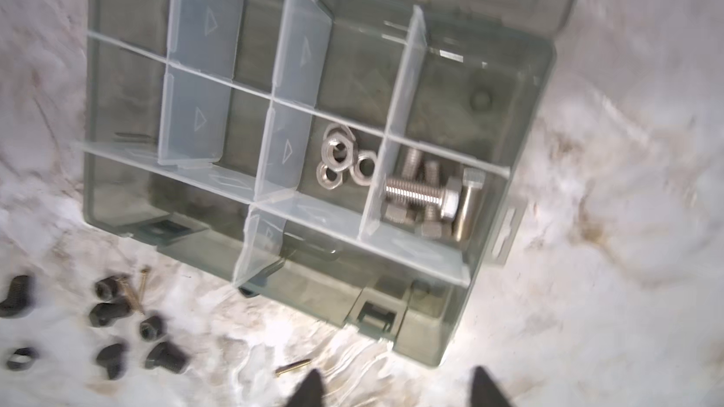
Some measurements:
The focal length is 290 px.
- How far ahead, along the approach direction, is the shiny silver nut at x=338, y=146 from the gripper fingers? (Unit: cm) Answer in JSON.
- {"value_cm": 15.3}
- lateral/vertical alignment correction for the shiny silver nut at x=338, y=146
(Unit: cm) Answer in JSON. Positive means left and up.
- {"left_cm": 4.1, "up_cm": 3.4}
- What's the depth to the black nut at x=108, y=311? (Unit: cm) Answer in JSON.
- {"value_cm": 29.4}
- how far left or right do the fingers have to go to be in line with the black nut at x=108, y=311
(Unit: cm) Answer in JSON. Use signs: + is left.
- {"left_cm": 28.8}
